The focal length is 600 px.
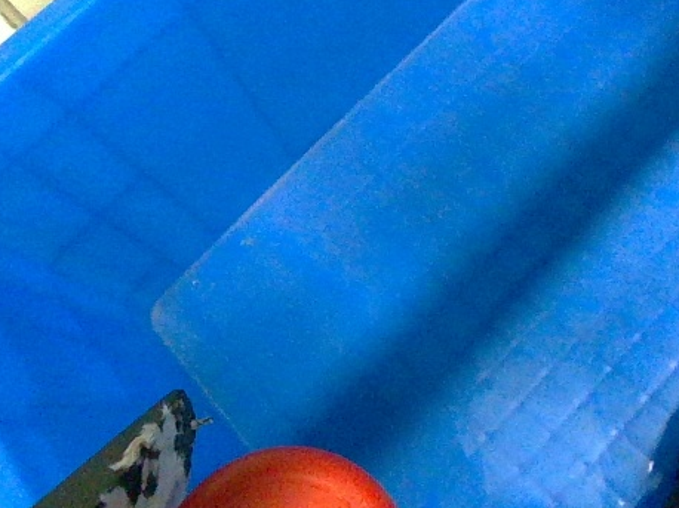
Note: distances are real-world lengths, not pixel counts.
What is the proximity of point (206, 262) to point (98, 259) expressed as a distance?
6.5 centimetres

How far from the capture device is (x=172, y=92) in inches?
10.74

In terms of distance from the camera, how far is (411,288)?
0.319 meters

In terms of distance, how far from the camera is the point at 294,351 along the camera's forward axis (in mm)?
322

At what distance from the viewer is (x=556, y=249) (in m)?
0.306

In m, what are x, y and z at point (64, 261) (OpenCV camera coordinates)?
(-0.126, 0.004, 0.287)

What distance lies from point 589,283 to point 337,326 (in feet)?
0.435

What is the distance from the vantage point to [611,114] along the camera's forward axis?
32.6cm

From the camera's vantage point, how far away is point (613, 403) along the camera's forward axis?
267 millimetres

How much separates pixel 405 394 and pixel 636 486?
11.4 cm

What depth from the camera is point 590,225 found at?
0.305m

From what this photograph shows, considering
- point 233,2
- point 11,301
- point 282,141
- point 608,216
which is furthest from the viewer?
point 282,141

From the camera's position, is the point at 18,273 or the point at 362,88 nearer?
the point at 18,273

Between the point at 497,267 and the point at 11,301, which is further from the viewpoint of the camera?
the point at 497,267

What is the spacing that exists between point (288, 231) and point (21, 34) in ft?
0.530

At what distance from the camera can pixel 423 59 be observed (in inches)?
14.52

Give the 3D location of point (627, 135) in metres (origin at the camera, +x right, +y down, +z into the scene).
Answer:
(0.159, -0.066, 0.319)

